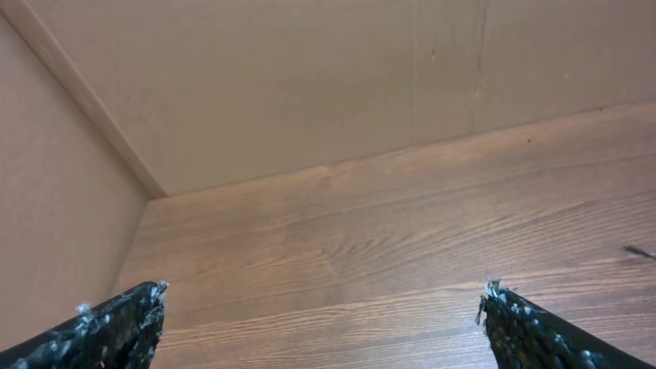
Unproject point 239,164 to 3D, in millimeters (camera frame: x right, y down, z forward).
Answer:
(-230, -53, 847)

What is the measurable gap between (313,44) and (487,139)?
1.533ft

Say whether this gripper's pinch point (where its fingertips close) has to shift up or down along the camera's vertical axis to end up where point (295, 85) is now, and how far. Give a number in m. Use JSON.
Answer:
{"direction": "up", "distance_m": 0.246}

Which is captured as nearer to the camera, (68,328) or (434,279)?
(68,328)

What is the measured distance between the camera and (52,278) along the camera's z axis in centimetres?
61.4

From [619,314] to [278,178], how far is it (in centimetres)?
70.3

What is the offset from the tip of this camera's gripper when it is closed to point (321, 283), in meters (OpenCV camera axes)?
(-0.015, 0.150, 0.532)

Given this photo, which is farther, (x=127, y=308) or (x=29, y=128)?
(x=29, y=128)

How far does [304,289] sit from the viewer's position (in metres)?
0.63

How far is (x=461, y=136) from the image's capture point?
825 millimetres

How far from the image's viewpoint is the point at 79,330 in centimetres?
6.6

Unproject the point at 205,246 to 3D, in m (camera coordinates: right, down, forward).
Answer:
(-0.280, 0.138, 0.750)

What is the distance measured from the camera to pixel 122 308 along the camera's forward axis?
0.08 m

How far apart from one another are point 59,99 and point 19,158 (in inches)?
6.81

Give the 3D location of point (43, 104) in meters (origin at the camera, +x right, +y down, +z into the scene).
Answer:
(-0.576, -0.164, 0.664)

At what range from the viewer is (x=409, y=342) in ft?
1.72

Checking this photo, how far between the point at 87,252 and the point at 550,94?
3.553ft

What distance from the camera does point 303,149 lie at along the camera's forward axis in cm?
82.6

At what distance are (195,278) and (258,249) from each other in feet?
0.47

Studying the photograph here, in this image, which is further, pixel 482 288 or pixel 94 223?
pixel 94 223

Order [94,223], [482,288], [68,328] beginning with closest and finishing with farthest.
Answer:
[68,328], [482,288], [94,223]

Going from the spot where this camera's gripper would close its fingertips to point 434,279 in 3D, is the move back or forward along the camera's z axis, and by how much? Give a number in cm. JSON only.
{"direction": "forward", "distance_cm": 49.2}

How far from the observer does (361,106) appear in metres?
0.75

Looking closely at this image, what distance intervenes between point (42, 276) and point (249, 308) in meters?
0.38

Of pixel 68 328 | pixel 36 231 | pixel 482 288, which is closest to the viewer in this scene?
pixel 68 328

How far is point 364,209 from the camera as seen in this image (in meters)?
0.73

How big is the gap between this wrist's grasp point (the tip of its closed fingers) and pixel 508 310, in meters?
0.05
